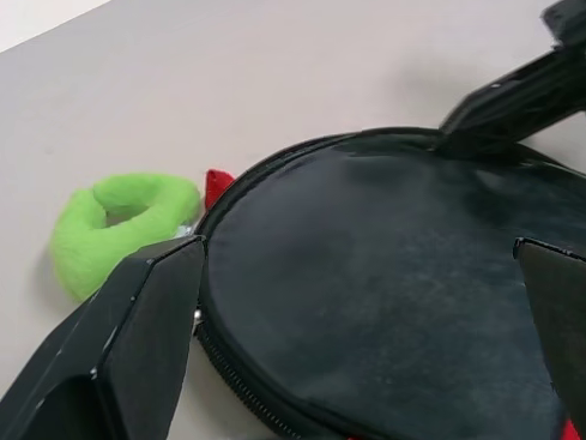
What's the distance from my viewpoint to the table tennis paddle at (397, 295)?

175 mm

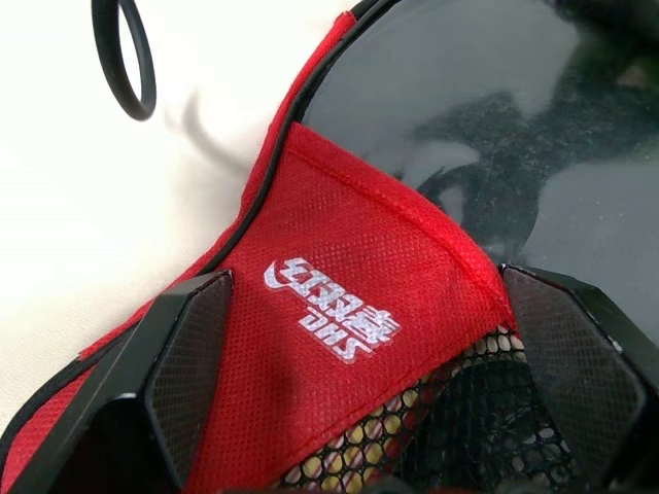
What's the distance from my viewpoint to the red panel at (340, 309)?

98 mm

